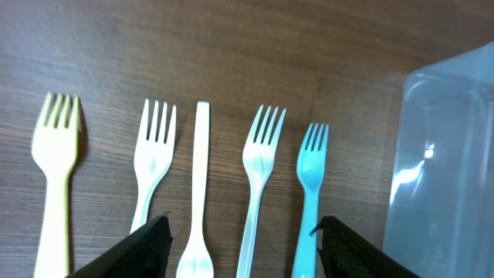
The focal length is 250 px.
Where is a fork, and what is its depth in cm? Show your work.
Location: (153, 154)
Endpoints: (135, 165), (167, 170)
Size in pixels = √((167 − 135)² + (170 − 165)²) = 32 px
Actual size ≈ 2.3 cm
Distance = focal length × actual size ÷ size in pixels = 250 × 2.3 ÷ 32 = 18.0 cm
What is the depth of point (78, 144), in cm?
17.6
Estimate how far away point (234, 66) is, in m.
0.20
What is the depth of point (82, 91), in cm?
17.7
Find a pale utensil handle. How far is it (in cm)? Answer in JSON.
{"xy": [52, 259], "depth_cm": 17.1}
